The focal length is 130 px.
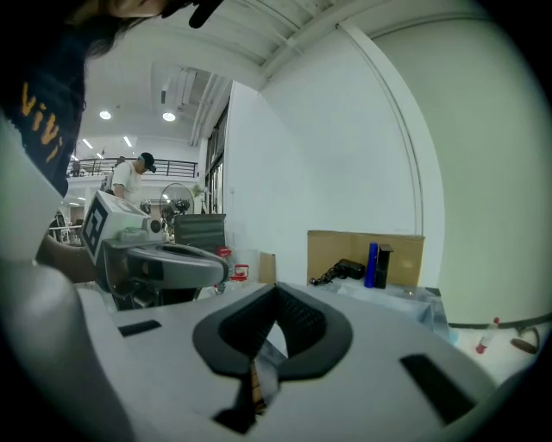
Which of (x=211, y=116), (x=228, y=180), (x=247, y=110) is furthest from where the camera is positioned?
(x=211, y=116)

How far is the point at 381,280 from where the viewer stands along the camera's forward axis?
38.9 cm

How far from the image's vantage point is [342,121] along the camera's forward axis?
1.962 feet

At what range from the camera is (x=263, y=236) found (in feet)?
4.025

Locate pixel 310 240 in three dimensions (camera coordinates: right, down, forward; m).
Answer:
(0.224, 0.136, 0.795)

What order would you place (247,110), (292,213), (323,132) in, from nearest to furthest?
(323,132), (292,213), (247,110)

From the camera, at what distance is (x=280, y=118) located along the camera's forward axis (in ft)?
3.281

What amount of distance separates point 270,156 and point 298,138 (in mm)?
345

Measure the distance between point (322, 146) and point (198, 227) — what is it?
3.970 feet

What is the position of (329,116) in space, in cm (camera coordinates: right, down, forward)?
(33.8, -64.1, 65.9)

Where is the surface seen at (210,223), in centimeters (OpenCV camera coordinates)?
(-62.9, 4.2, 118.9)

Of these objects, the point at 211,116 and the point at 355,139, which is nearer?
the point at 355,139

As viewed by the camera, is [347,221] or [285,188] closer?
[347,221]

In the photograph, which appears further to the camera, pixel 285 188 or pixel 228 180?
pixel 228 180

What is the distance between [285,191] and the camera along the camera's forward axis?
980mm

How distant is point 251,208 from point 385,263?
1.248 meters

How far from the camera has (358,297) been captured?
1.382 feet

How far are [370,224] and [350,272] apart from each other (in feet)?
0.794

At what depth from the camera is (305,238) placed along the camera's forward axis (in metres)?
0.842

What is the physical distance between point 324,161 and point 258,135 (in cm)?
95.0

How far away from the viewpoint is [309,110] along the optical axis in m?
0.765

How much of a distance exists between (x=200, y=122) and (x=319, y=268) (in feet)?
21.152

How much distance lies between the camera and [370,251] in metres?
0.418
